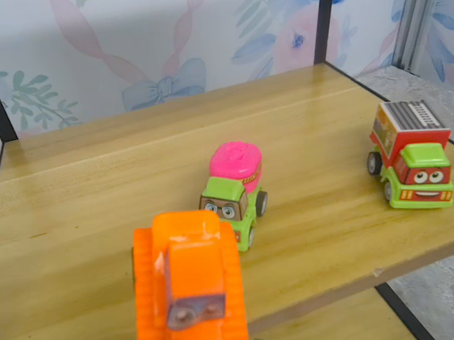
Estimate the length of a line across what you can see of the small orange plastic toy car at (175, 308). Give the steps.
True size ≈ 2.8 cm
Edge pixels: (136, 311), (243, 304)
Apparent size = √((243 − 136)² + (311 − 304)²) = 107 px
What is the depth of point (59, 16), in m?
0.456
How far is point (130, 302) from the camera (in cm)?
16.6
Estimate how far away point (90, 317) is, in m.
0.162
